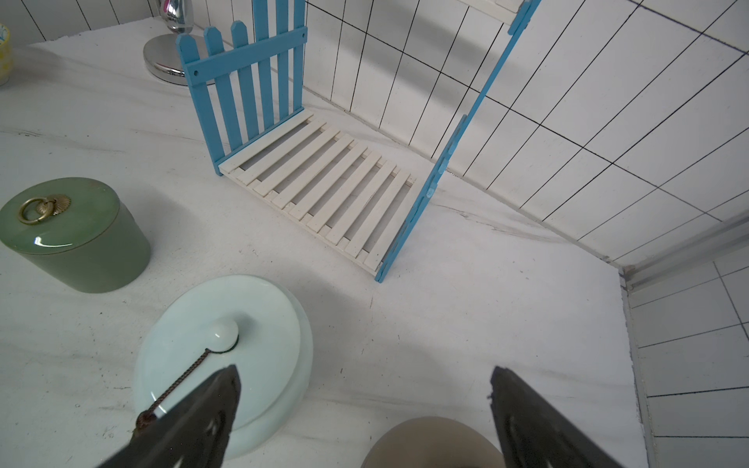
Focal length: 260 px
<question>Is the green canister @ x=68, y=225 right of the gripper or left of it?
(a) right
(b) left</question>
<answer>(b) left</answer>
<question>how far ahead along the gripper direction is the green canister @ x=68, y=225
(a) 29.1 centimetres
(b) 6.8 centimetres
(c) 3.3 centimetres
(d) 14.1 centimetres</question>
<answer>(d) 14.1 centimetres</answer>
